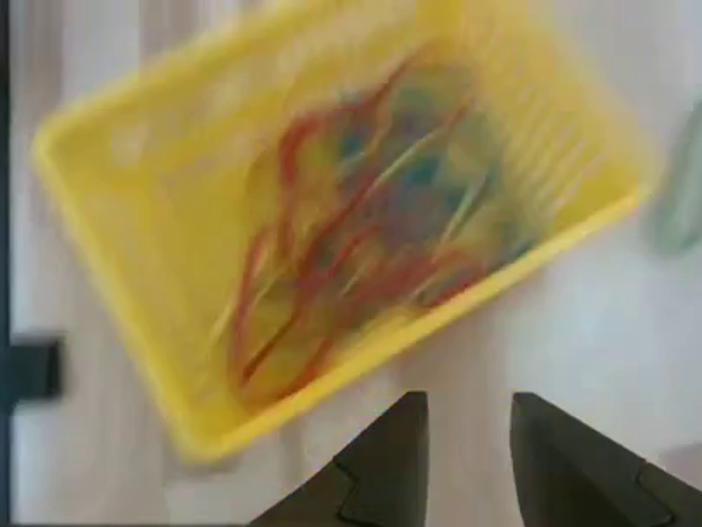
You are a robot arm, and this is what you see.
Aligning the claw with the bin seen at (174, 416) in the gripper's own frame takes 0.075 metres left and 0.022 metres down.
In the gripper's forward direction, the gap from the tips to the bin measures 0.034 metres.
